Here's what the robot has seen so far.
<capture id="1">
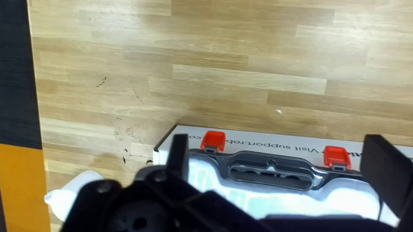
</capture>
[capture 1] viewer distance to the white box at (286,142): 0.521 m
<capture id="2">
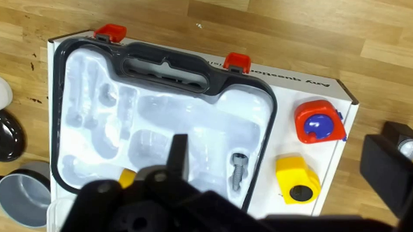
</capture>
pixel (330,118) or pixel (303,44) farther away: Pixel (303,44)
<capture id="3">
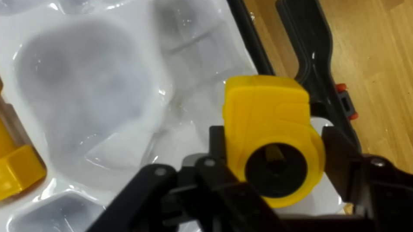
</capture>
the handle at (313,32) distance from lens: 0.187 m
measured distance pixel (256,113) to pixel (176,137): 0.070 m
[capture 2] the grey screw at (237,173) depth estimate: 0.409 m
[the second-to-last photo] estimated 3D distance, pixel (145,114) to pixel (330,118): 0.230 m
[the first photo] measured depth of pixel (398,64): 0.481 m
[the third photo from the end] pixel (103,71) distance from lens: 0.604 m
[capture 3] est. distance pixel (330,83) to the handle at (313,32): 0.034 m
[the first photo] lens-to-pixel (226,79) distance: 0.551 m
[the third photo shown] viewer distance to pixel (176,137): 0.208 m
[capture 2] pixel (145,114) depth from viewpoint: 0.411 m
